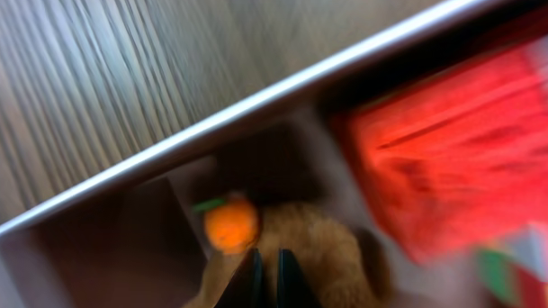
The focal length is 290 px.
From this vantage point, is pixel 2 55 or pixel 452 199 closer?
pixel 452 199

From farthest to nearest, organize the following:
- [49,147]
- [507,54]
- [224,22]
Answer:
[49,147]
[224,22]
[507,54]

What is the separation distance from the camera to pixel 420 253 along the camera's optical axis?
79mm

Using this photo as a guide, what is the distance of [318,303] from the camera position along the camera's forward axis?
0.199 ft

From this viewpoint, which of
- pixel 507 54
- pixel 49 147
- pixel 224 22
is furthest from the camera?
pixel 49 147

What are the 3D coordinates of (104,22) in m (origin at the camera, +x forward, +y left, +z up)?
(0.153, 0.090, 0.070)

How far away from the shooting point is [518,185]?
0.07 m

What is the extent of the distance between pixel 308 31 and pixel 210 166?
8.2cm

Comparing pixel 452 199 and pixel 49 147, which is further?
pixel 49 147

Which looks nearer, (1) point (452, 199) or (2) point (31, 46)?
(1) point (452, 199)

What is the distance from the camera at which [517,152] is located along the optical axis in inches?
2.81

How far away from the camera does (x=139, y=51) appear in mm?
152

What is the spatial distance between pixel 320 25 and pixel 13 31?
16.9cm

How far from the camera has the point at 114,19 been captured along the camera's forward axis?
15.2cm

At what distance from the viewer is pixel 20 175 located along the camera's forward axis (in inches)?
6.68

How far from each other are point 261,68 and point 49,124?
0.412 ft

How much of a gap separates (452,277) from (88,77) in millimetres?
216

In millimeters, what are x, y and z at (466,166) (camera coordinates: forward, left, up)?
(73, -49, -3)

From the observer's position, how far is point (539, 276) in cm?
9.6

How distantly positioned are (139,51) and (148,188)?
0.07 metres

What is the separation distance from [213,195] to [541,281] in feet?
0.44

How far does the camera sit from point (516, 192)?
0.240 ft

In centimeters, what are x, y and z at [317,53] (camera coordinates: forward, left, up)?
(14.1, -2.1, 4.8)
